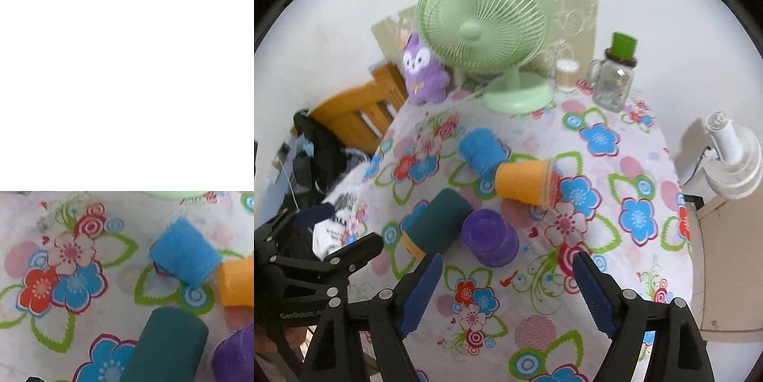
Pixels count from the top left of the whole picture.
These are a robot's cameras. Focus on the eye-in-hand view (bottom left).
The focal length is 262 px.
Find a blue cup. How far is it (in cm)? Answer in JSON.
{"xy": [184, 253], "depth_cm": 29.6}
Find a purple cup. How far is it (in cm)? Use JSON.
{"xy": [250, 362], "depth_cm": 21.5}
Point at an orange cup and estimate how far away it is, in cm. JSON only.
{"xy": [252, 280], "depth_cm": 28.2}
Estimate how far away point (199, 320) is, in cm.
27.0
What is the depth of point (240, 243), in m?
0.379
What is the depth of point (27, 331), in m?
0.300
